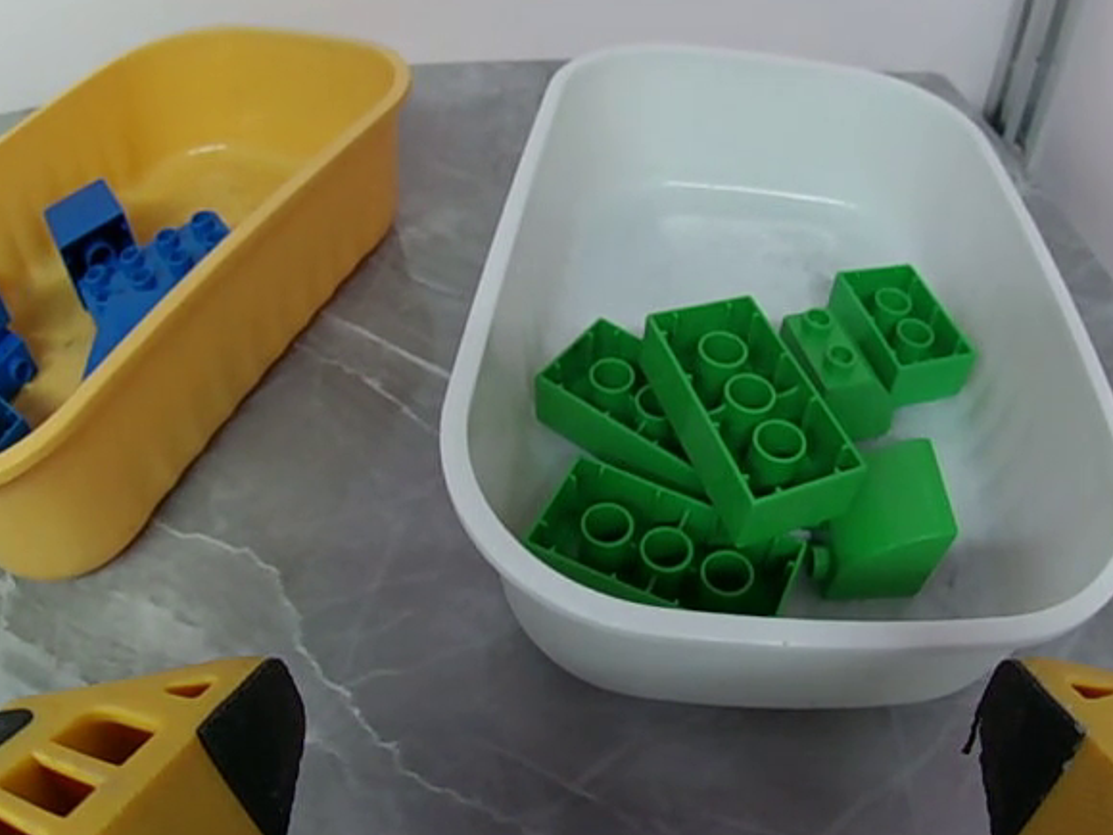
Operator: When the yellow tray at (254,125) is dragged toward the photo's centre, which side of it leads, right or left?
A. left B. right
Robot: B
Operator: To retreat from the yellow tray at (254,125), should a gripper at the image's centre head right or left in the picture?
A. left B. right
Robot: B
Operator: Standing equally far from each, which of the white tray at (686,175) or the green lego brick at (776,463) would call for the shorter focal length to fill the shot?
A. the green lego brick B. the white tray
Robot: B
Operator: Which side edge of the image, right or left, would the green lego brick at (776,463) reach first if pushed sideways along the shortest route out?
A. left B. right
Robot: B
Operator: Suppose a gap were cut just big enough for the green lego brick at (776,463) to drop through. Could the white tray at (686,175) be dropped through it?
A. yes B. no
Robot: B
